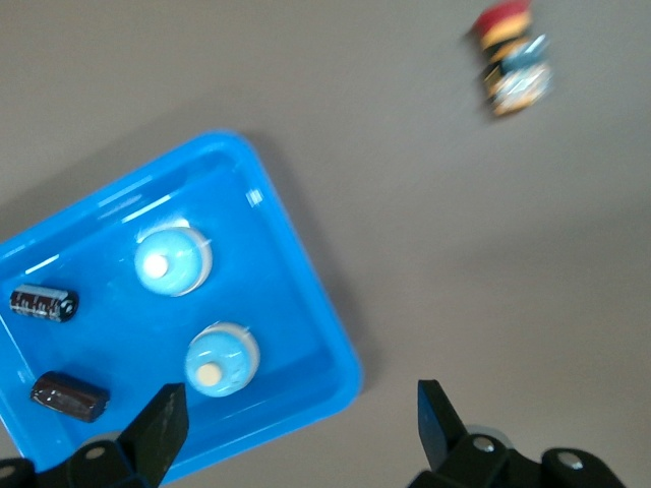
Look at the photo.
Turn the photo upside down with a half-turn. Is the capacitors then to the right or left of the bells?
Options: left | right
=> right
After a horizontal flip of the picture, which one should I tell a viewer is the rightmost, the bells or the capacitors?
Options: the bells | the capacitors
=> the capacitors
